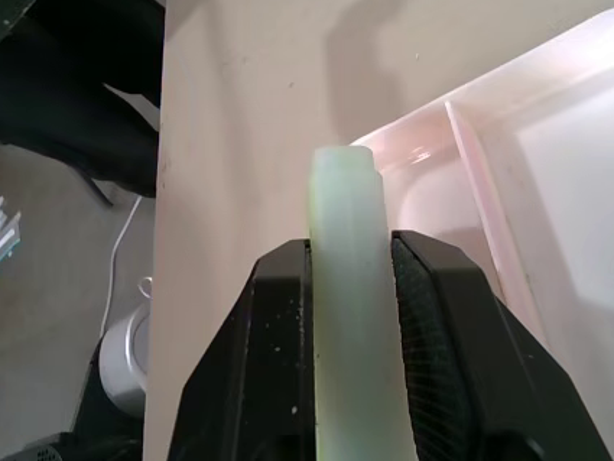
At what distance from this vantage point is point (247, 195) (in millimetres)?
181

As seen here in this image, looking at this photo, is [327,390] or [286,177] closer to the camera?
[327,390]

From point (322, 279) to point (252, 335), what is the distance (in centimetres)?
2.7

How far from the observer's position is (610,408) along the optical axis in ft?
0.332

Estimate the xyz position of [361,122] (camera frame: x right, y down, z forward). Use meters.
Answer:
(0.015, -0.031, 0.159)

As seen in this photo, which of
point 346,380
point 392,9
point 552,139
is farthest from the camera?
point 392,9

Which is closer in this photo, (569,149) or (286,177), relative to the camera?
(569,149)

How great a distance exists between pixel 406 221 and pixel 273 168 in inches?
2.11

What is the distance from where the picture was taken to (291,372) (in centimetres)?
6.5

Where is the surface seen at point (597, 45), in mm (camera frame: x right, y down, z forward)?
(60, -38, 115)

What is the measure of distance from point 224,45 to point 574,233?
149 millimetres

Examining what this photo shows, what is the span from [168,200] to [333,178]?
123mm

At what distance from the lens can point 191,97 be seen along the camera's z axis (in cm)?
21.9

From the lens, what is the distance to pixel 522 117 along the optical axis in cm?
12.5

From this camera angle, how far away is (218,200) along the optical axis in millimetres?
190

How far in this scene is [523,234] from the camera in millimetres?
119

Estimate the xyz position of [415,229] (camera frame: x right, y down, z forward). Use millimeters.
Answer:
(26, 0, 137)

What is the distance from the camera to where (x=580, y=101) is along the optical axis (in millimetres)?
118

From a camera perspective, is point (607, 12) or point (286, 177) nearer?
point (607, 12)

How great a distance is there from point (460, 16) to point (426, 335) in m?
0.102

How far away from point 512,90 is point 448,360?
0.081 metres

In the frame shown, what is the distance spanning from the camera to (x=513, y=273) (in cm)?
11.8

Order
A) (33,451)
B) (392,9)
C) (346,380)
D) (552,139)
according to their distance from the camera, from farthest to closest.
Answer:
(33,451)
(392,9)
(552,139)
(346,380)
